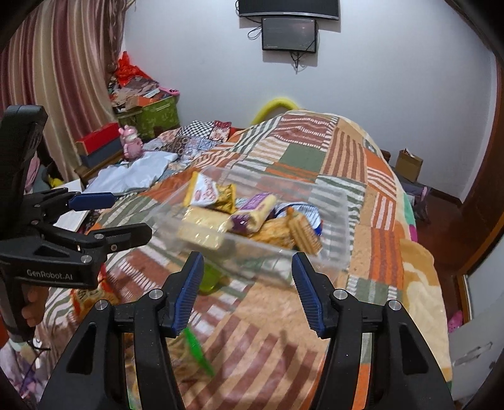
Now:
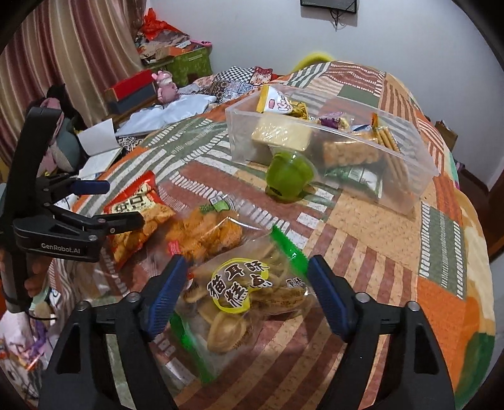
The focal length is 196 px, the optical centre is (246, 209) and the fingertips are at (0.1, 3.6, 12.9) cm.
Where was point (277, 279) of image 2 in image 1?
[178, 360]
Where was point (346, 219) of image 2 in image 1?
[253, 309]
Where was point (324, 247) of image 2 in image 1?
[226, 336]
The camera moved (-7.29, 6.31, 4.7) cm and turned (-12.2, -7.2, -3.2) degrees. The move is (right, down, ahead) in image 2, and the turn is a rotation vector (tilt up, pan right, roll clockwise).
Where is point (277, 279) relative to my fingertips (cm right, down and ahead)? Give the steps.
In image 1: (178, 360)
Lens distortion: too large to triangulate
Depth by eye ≈ 11.6 cm
Right of the camera ≈ 2.0 cm
Down from the camera ≈ 4.4 cm
Offset = (right, down, depth) - fingertips = (2.0, 4.4, 11.6) - (0.1, 3.6, 12.9) = (1.9, 0.8, -1.3) cm
If I closed now, would that point be between the fingertips? yes
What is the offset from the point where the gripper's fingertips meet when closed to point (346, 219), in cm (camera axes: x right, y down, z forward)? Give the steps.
In image 1: (253, 309)
Lens distortion: too large to triangulate
Depth by eye ≈ 18.4 cm
Right of the camera ≈ 10.4 cm
Down from the camera ≈ 1.0 cm
Offset = (right, down, depth) - fingertips = (10.4, 1.0, 18.4) - (0.1, 3.6, 12.9) = (10.3, -2.6, 5.5) cm
If I closed now, would that point be between the fingertips? no
